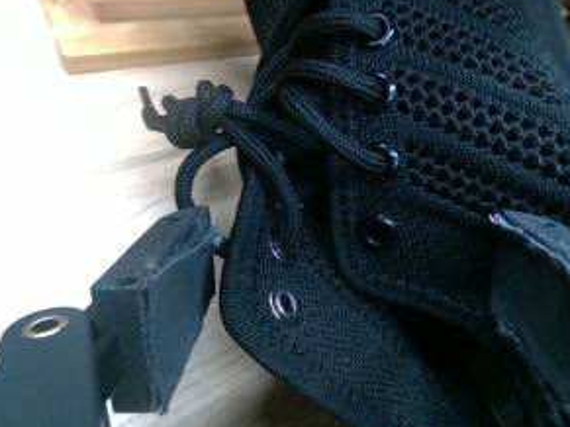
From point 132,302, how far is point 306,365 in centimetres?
3.9

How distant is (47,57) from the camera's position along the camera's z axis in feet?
0.636

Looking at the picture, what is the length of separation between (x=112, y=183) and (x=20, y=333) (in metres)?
0.109

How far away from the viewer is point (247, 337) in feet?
0.290

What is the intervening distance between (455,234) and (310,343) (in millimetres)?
41

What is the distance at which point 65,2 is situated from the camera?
0.203 m

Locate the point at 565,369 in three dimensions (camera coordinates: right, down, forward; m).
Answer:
(0.049, 0.027, 0.071)

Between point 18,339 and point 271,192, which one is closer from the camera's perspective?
point 18,339

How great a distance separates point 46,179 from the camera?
6.39 inches

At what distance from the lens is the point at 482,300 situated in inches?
3.75

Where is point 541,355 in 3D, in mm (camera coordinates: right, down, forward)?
(49, 27, 77)

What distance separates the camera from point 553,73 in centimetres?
9.9

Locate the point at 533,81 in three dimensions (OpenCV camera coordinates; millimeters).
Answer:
(59, -31, 97)

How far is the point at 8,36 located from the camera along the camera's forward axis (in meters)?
0.195

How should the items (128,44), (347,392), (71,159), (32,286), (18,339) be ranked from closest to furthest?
(18,339) → (347,392) → (32,286) → (71,159) → (128,44)

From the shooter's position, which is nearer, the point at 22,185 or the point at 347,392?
the point at 347,392

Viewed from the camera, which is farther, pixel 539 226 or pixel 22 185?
pixel 22 185

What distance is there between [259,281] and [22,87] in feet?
0.499

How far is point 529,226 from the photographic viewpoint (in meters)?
0.084

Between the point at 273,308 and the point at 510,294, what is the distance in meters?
0.051

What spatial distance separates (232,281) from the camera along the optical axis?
0.092 metres

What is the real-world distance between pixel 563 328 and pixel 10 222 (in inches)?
6.47

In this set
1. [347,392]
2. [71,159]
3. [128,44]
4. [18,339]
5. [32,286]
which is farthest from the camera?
[128,44]
